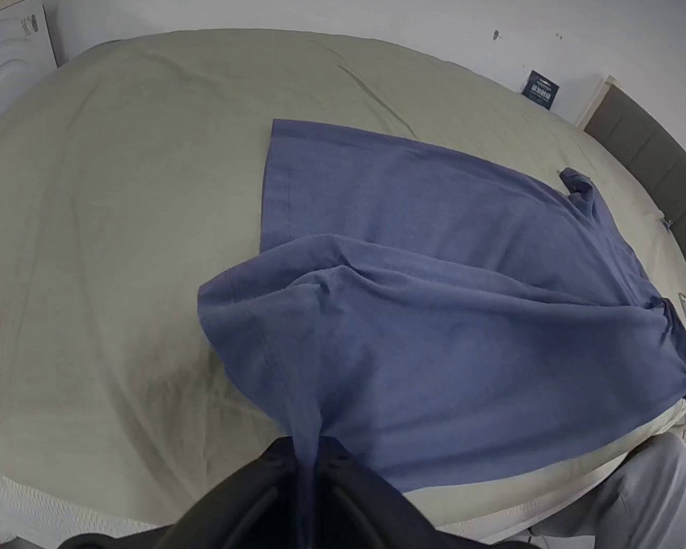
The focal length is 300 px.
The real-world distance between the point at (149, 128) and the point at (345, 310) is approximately 12.3in.
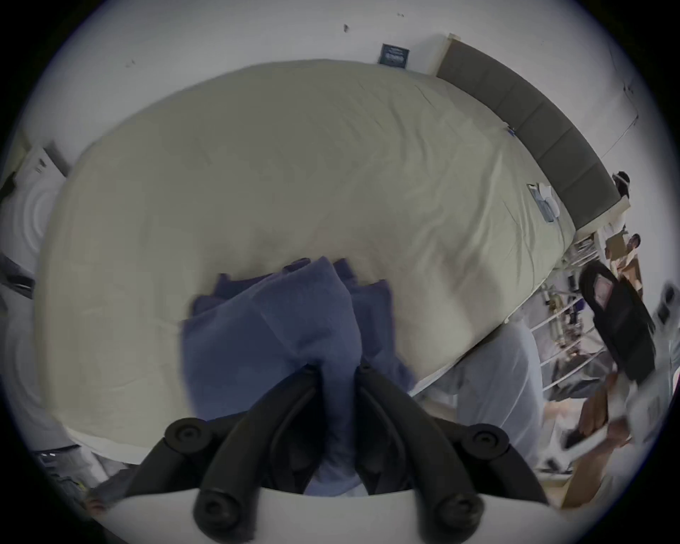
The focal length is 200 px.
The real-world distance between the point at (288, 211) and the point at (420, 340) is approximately 8.7in.
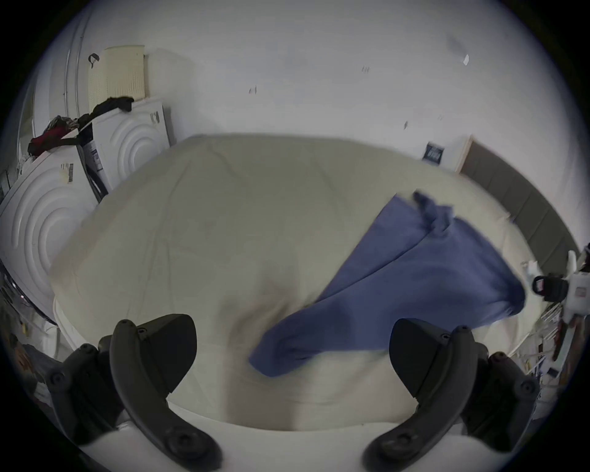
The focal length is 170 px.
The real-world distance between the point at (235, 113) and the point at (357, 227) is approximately 41.4in.
